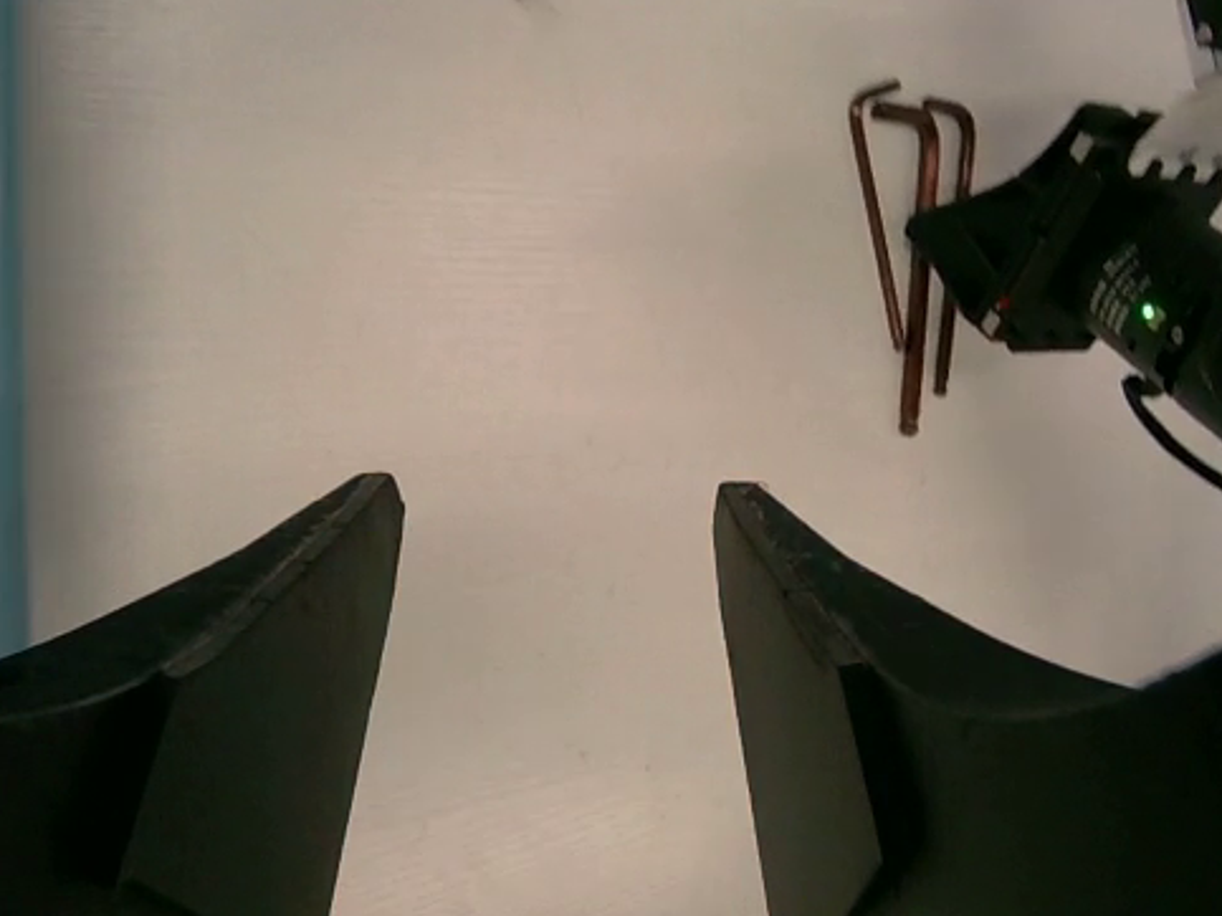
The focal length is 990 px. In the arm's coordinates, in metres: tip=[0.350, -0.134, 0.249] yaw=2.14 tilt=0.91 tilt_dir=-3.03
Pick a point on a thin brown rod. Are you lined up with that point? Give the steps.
Thin brown rod: at (939, 105)
Where the gripper would land, going straight down: (263, 380)
Error right in the image ~ 0.313 m
Error up in the image ~ 0.122 m
Image right, in the arm's axes = (cos(yaw), sin(yaw)) = (cos(2.14), sin(2.14)) = (-0.539, 0.842)
Image up, in the arm's axes = (-sin(yaw), cos(yaw)) = (-0.842, -0.539)
Move = error right * image right + error up * image up = 0.313 * (-0.539, 0.842) + 0.122 * (-0.842, -0.539) = (-0.271, 0.198) m
Goal = tip + move = (0.350, -0.134) + (-0.271, 0.198) = (0.079, 0.064) m
Length of the move = sqrt((-0.271)**2 + 0.198**2) = 0.336 m
Lined up (within 0.02 m)? 0.336 >= 0.02, so no
